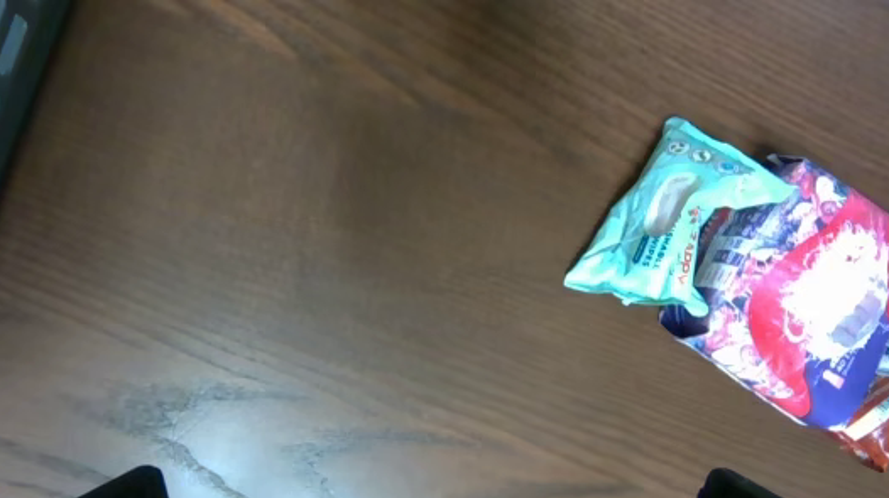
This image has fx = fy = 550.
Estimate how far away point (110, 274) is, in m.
0.298
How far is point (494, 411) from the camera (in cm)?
33.9
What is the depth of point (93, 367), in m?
0.297
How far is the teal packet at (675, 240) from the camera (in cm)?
32.0
